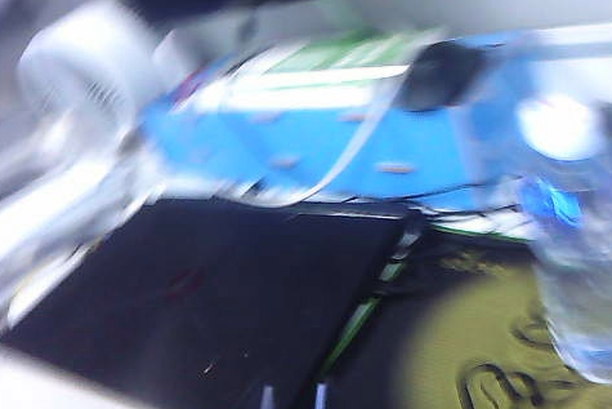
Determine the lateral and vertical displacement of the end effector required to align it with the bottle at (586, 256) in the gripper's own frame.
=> 13.9 centimeters right, 14.2 centimeters down
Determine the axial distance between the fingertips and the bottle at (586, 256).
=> About 19.3 centimeters
